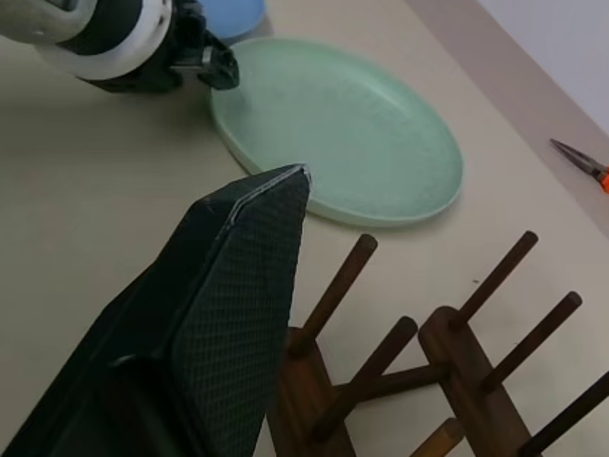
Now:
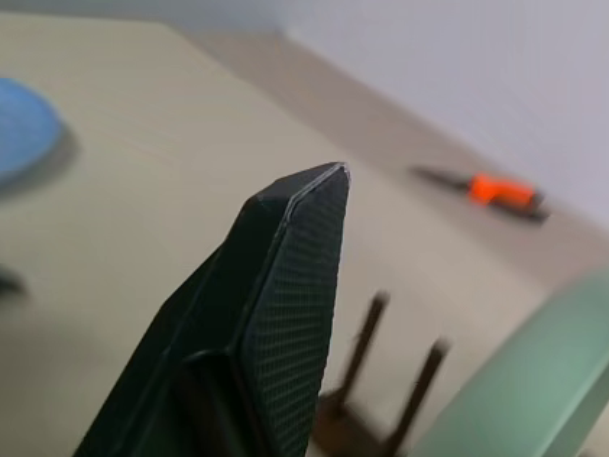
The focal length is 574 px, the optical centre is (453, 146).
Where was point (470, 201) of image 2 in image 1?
[604, 193]
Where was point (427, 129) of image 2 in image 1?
[574, 108]
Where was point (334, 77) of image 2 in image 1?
[497, 34]
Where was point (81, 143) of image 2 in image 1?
[276, 33]
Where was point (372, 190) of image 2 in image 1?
[513, 150]
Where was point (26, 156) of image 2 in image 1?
[235, 32]
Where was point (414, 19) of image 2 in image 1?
out of view
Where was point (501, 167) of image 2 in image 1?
out of view
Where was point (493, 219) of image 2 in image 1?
out of view
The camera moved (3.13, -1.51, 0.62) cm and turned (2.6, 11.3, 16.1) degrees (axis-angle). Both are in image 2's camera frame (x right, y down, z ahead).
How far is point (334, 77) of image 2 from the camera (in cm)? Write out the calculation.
In image 1: (497, 34)
Lens distortion: small
Corrected for the turn = (497, 34) rotated by (-2.6, -11.3, -16.1) degrees = (356, 68)
Shift in x = 356 - 334 = 22 px
Pixels from centre = 356 - 453 = -97 px
Depth = (focal length * move right - pixels from centre * move ahead) / shift = (574 * 3.13 - (-97) * 0.62) / 22 = (1796.62 - (-60.14)) / 22 = 1856.76 / 22 = 84.4 cm
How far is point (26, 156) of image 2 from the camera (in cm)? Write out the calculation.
In image 1: (235, 32)
Lens distortion: too large to triangulate
Depth by eye ~ 38.6 cm
